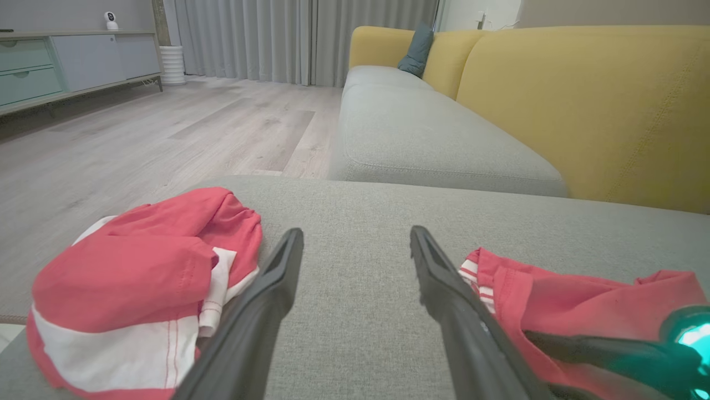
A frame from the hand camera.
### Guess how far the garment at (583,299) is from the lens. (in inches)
7.5

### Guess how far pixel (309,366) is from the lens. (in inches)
7.2

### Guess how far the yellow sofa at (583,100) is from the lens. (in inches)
25.8

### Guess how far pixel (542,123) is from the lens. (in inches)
31.1

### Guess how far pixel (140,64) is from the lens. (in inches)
86.6

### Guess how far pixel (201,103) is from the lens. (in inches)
88.6

